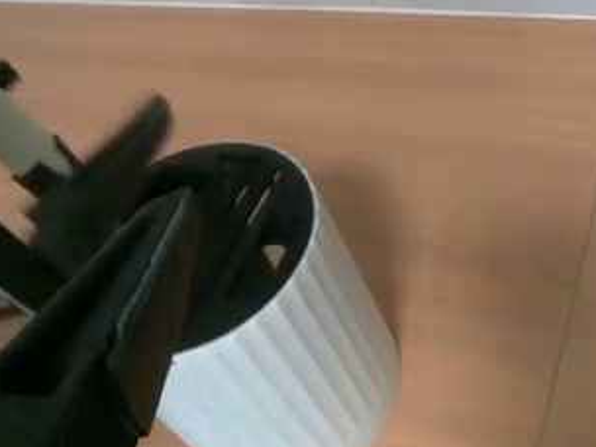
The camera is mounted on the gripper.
The camera sees point (230, 257) at a depth of 35.3 cm.
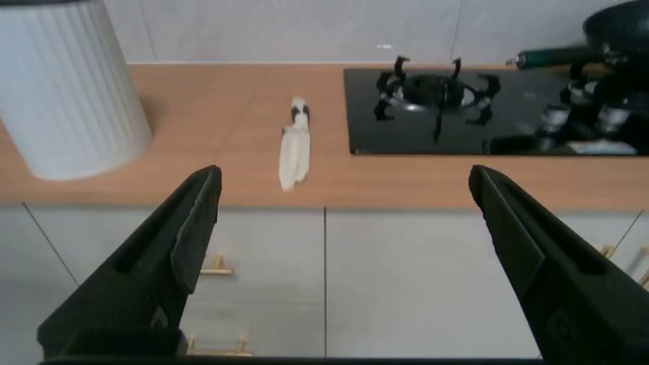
The camera sees the knife at (294, 147) at a depth of 45.5 cm.
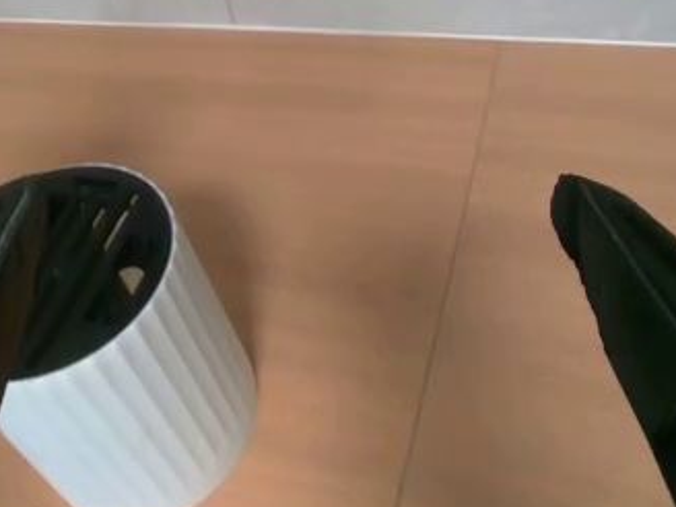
The camera sees point (104, 398) at a depth of 33.6 cm.
